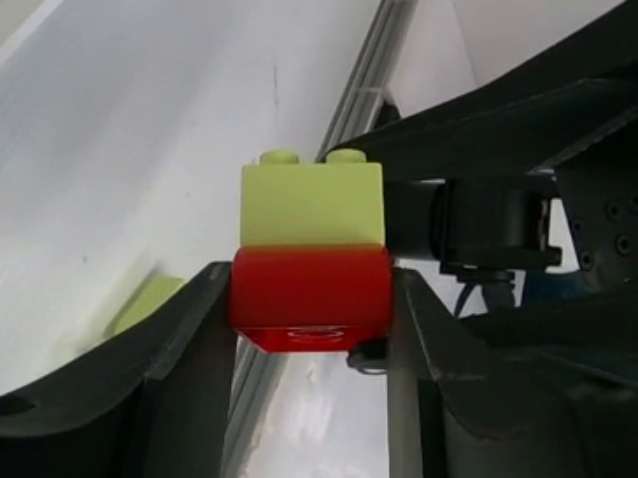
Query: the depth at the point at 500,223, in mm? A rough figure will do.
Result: 468 mm
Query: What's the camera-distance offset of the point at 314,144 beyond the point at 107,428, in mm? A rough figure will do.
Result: 426 mm
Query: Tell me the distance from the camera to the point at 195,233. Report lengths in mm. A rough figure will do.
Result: 383 mm
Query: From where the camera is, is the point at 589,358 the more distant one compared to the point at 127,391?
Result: yes
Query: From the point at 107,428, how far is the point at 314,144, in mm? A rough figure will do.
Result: 435 mm
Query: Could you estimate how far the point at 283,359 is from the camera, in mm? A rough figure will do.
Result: 462 mm
